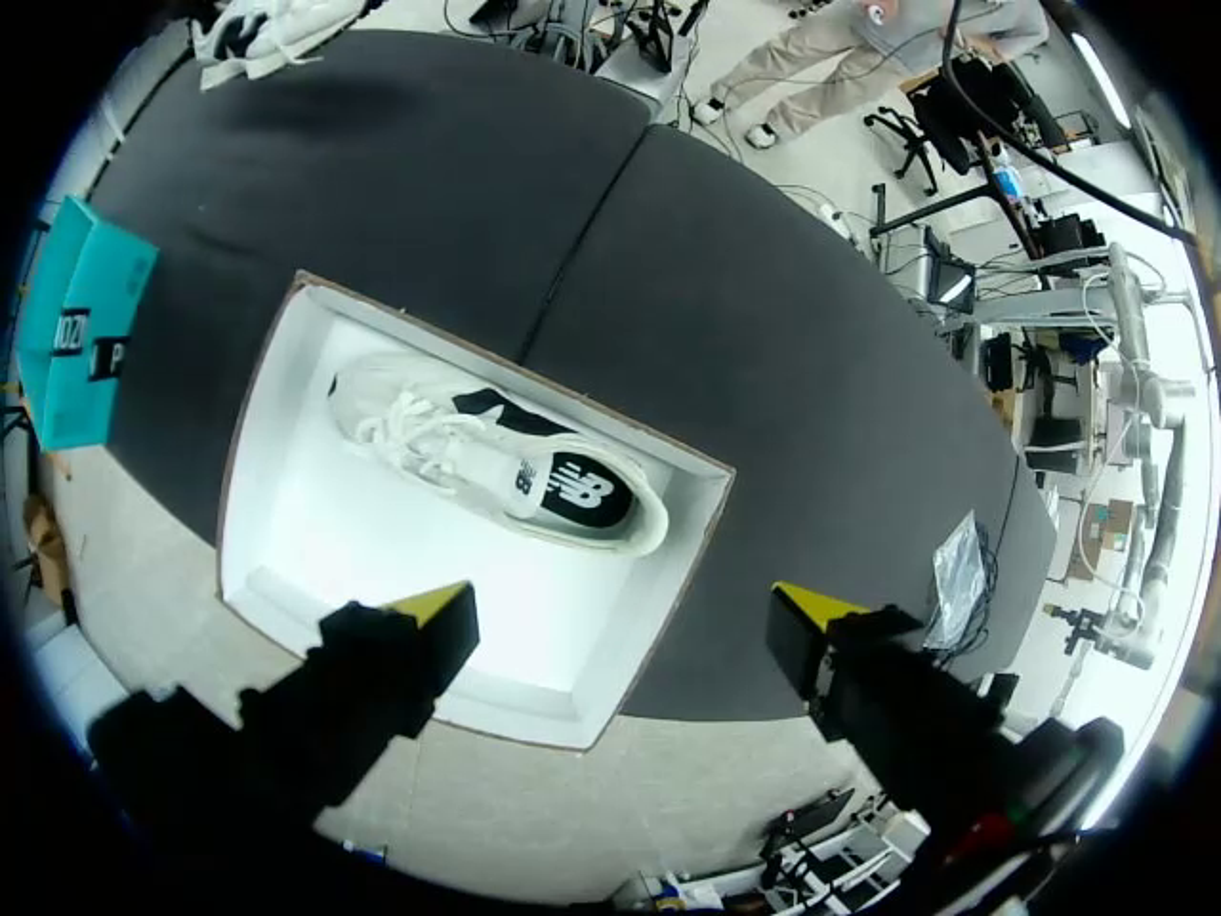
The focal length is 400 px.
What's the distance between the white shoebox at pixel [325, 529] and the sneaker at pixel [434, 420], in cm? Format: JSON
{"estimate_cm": 19.0}
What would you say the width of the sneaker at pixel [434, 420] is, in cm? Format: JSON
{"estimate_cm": 8.2}
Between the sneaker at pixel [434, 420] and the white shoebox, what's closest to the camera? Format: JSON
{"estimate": "sneaker"}
